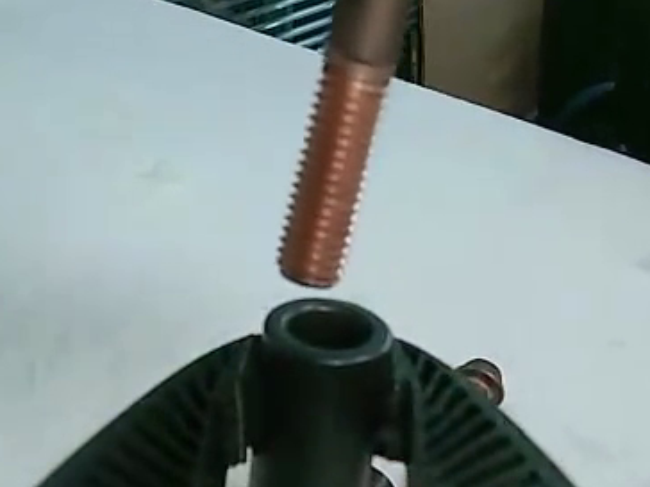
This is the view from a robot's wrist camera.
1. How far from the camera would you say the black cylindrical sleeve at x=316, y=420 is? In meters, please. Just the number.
0.118
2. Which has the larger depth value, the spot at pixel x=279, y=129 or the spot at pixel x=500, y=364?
spot at pixel x=279, y=129
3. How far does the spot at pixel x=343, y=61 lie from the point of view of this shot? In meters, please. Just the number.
0.100
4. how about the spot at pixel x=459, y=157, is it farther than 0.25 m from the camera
Yes
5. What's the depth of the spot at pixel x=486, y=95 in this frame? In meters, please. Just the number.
1.250
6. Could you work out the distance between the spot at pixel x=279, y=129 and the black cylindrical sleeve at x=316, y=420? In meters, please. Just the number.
0.369
